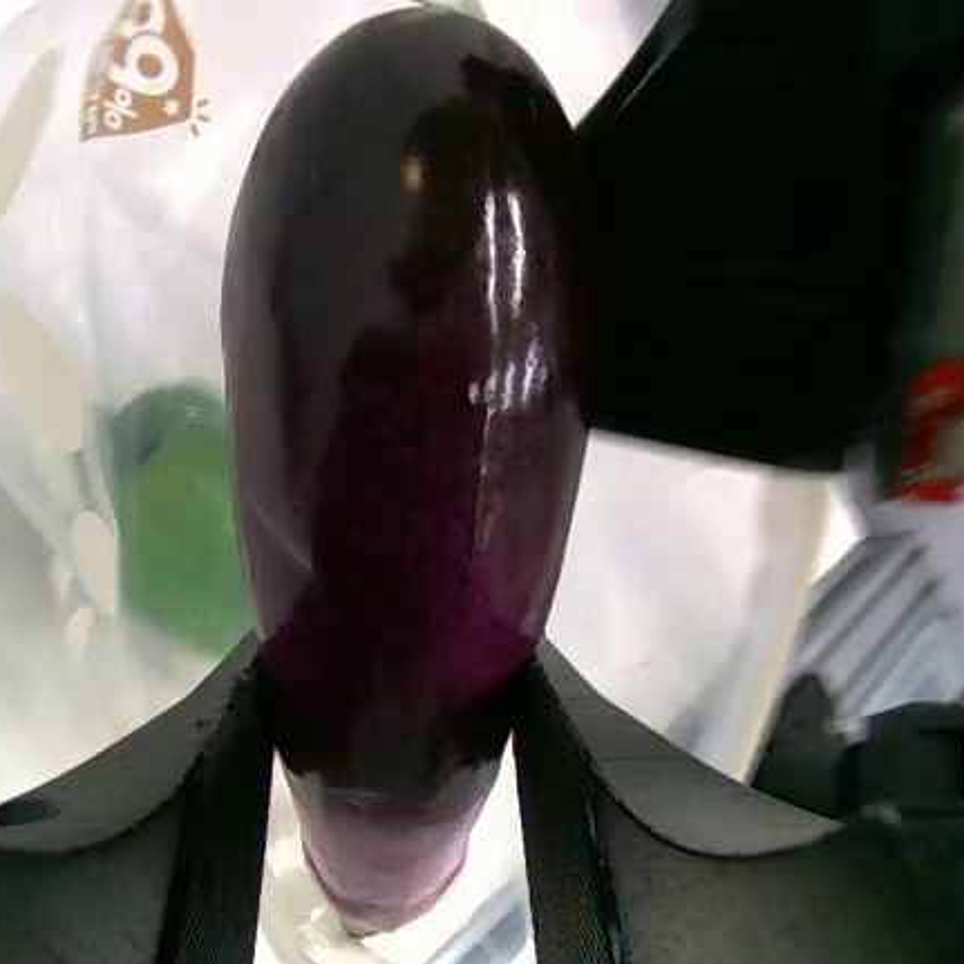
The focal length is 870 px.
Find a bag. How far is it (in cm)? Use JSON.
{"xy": [180, 513], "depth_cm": 30.9}
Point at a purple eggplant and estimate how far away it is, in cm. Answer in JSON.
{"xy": [401, 446], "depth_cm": 9.1}
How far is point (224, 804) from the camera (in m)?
0.101
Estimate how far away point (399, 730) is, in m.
0.115
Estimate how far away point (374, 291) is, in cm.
8.6
